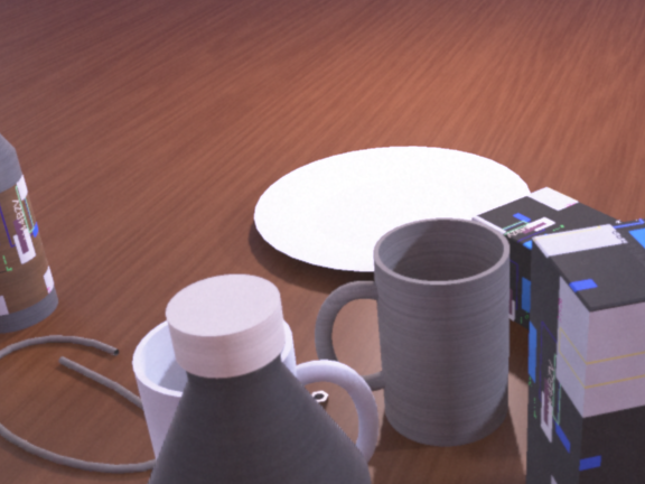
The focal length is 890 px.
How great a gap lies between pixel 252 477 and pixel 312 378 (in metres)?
0.179

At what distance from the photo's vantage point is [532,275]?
1.223 feet

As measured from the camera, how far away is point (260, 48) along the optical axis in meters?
1.228

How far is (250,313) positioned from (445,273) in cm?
30.8

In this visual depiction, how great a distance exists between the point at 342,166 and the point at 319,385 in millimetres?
311

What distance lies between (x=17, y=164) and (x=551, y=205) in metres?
0.366

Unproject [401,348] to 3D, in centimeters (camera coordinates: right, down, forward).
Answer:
(4.3, 5.8, 48.1)

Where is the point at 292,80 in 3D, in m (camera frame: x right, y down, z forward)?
(-0.036, -0.197, 1.098)

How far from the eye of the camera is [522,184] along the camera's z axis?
75.4cm

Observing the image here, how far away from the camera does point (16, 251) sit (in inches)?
24.91

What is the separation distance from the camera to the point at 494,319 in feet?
1.544

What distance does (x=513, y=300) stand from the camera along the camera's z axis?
23.38 inches

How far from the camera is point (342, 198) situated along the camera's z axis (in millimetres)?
786

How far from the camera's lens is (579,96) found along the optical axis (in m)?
0.966
